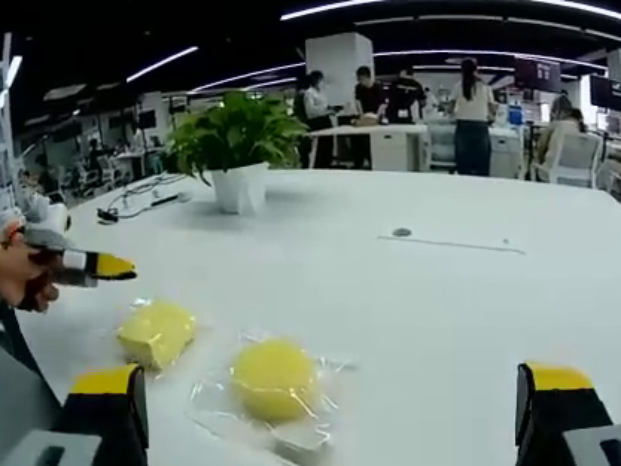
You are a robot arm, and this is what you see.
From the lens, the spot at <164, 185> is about 147cm away.
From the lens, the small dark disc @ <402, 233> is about 63cm away.
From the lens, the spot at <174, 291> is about 49cm away.
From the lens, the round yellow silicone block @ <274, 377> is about 26cm away.
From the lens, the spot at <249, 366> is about 27cm away.
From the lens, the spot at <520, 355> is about 27cm away.
